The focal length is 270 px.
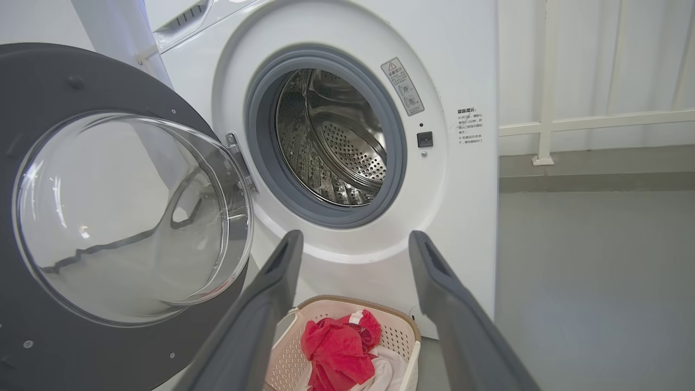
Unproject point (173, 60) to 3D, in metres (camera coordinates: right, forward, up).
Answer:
(-0.314, 0.476, 0.243)

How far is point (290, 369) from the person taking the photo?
1.658ft

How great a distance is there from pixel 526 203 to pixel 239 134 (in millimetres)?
952

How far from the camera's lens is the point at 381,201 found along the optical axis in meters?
0.444

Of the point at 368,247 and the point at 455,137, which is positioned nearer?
the point at 455,137

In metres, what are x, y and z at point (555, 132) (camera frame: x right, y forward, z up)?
(0.732, 0.916, 0.215)

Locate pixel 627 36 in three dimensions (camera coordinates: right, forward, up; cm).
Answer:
(84.8, 74.8, 47.4)

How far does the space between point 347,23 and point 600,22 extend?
36.69 inches

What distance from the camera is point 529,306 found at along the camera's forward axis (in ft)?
1.861

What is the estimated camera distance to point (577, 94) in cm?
87.6

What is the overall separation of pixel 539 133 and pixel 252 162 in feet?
3.138

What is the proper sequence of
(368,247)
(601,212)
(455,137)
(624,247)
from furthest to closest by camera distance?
(601,212) → (624,247) → (368,247) → (455,137)

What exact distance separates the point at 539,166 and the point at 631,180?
0.265m

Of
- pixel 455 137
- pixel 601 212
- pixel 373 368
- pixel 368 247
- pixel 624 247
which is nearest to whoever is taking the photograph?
pixel 455 137

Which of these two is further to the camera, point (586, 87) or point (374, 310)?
point (586, 87)

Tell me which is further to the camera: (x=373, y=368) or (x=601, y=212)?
(x=601, y=212)

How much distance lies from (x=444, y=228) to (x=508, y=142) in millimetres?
809

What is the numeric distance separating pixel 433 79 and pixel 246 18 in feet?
0.930

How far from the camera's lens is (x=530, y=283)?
0.620 meters

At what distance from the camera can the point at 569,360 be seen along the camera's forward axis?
45.1 centimetres

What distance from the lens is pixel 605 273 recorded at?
1.938 feet

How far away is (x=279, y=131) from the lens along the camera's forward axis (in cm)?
55.3

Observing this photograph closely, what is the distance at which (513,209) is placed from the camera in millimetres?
912
